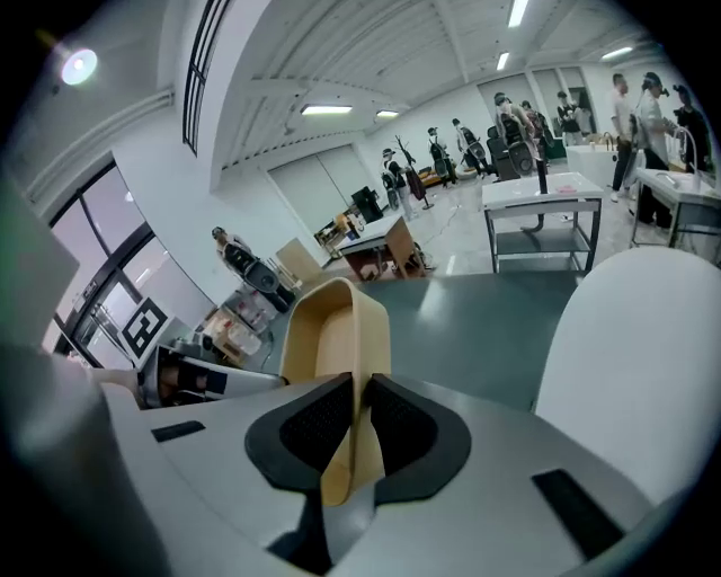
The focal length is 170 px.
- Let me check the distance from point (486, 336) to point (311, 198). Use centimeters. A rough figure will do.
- They're about 425 centimeters apart.
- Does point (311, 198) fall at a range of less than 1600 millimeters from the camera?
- No
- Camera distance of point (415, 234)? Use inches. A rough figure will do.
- Approximately 106 inches.
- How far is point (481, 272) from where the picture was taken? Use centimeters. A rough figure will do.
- Somewhere near 140 centimeters.
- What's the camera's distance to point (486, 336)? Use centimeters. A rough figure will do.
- It's roughly 72 centimeters from the lens.
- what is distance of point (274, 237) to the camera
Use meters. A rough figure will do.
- Roughly 3.02 meters from the viewpoint.
